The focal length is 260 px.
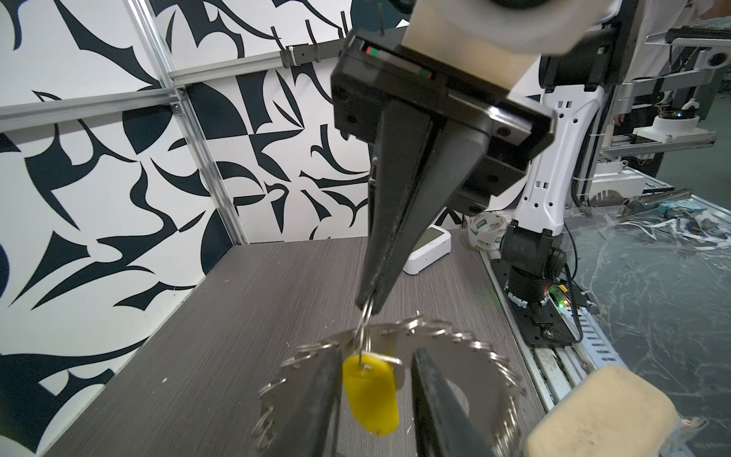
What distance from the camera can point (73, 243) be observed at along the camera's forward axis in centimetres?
45.3

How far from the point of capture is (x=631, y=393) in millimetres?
288

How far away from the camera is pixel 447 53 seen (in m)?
0.10

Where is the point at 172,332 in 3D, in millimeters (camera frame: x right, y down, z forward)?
(-423, 224, 532)

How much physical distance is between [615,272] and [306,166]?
0.74 meters

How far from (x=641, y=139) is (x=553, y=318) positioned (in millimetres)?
1054

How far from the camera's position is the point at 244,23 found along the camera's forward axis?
1.924ft

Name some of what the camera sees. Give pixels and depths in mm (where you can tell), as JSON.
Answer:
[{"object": "yellow tag", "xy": [372, 392], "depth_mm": 101}, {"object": "disc", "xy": [475, 367]}]

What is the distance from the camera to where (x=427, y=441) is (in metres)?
0.07

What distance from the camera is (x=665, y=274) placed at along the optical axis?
1.544 ft

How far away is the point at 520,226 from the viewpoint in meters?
0.41

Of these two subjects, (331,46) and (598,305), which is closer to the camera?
(598,305)

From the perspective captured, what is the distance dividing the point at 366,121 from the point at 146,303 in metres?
0.70

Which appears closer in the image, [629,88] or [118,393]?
[118,393]

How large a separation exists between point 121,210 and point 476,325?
0.74 meters

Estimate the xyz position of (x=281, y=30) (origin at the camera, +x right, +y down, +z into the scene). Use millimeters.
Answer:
(-217, -404, 587)

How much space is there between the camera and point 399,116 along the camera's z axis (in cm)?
10.1

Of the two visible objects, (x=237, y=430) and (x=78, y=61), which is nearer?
(x=237, y=430)
